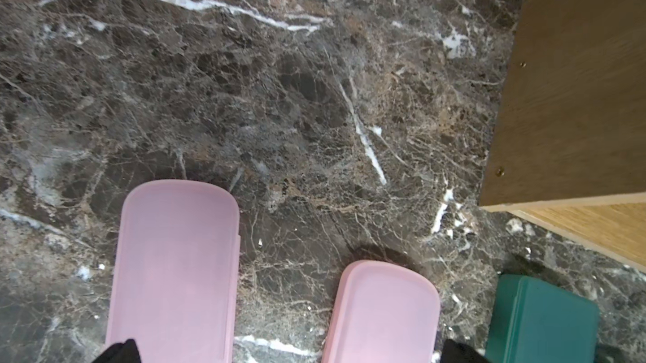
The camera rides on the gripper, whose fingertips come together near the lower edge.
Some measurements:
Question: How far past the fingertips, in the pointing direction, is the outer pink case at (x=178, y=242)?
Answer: 94 millimeters

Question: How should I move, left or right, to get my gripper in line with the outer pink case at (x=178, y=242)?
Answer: left

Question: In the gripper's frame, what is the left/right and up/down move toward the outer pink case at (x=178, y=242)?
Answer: 74 millimeters to the left; 28 millimeters down

